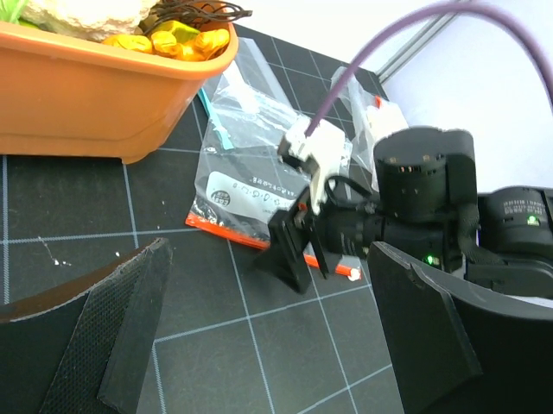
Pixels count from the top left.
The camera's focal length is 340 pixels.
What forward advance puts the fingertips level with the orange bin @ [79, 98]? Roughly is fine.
It's 14 centimetres.
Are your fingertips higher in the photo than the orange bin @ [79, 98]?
No.
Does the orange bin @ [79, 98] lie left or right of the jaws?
From what I can see, left.
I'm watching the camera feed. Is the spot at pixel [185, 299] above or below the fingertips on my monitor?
In the 2D image, the spot at pixel [185, 299] is below the fingertips.
